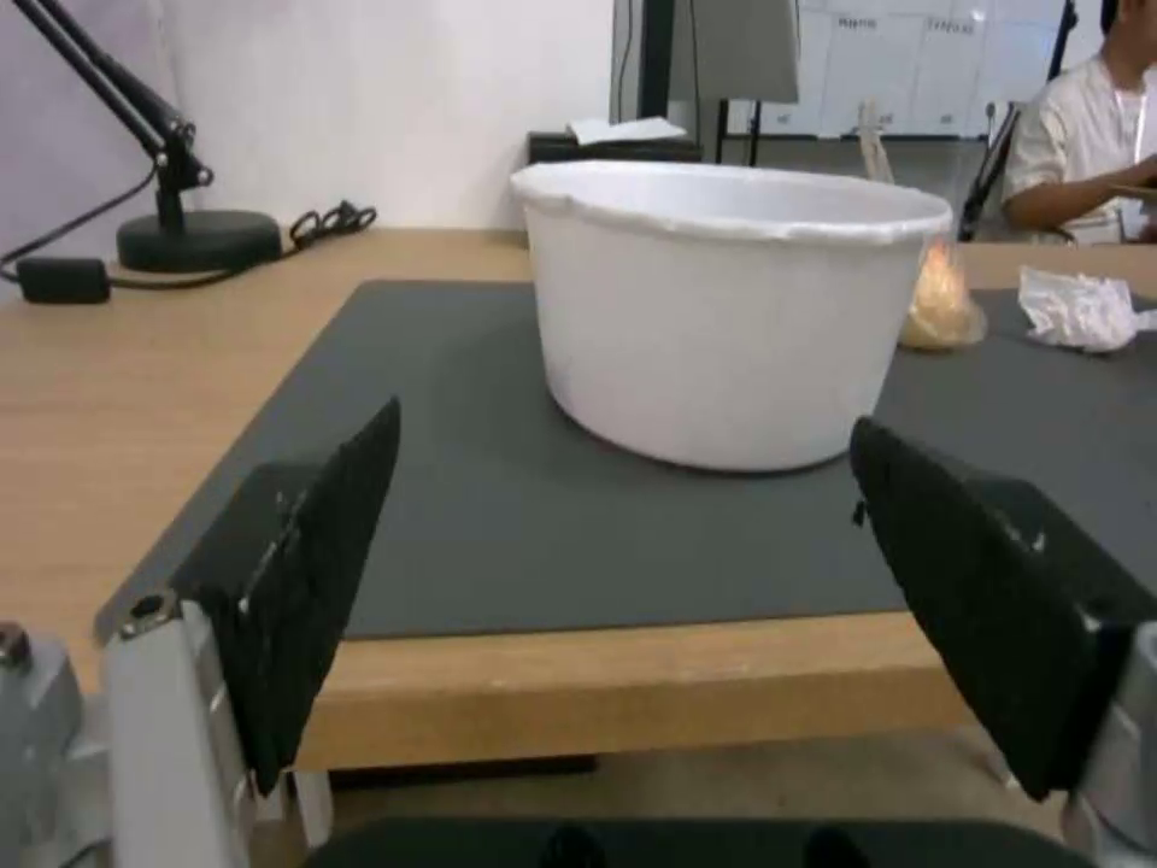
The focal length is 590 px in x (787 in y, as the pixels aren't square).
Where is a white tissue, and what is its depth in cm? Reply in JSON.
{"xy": [1079, 311], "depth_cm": 44.9}
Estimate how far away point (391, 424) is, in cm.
12.5
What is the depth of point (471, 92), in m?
0.769
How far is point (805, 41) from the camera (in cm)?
267.6
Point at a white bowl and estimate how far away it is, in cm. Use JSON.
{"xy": [724, 303], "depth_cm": 24.4}
